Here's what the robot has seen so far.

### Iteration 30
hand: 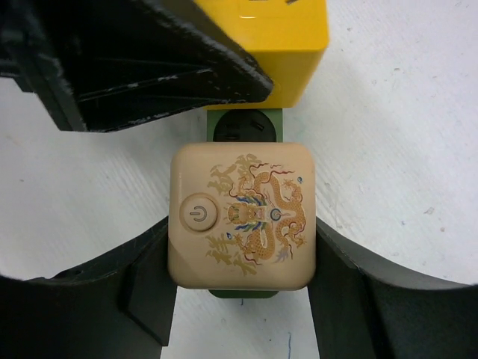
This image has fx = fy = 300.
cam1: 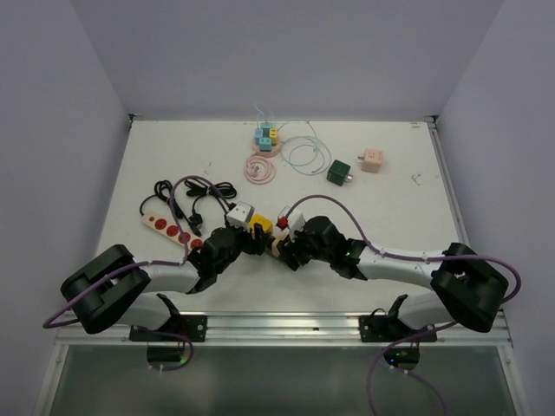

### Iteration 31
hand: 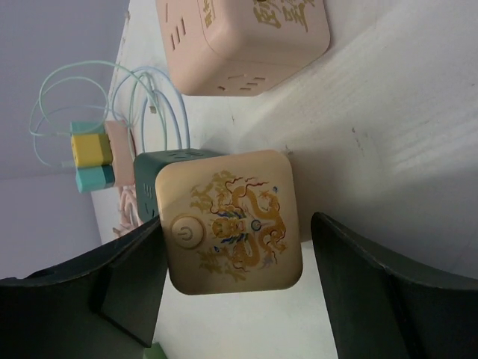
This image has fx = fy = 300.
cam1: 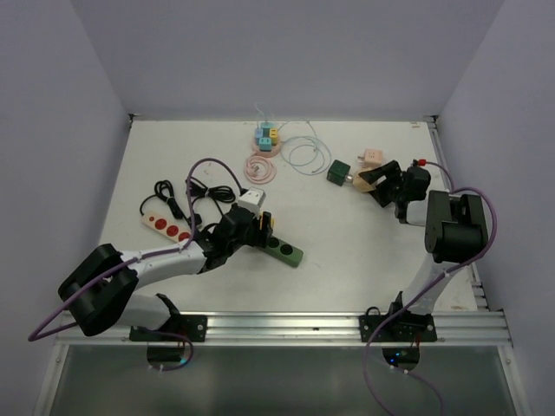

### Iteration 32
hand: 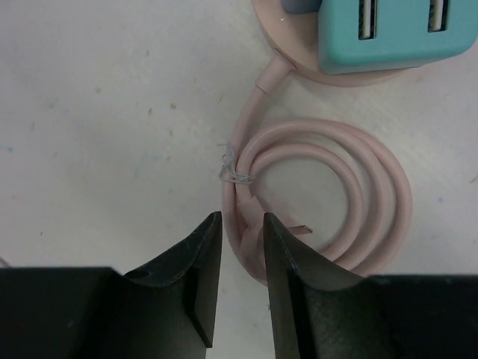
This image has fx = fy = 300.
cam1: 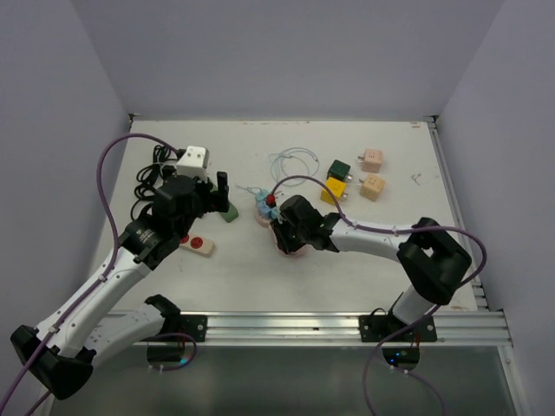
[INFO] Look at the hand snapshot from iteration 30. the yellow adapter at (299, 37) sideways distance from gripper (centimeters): 2.2 right
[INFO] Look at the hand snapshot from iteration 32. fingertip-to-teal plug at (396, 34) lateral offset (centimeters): 4.5 right
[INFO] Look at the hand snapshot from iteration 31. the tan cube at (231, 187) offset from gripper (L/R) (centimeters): 0.4 left
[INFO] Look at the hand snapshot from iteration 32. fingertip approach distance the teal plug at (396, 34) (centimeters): 0.5
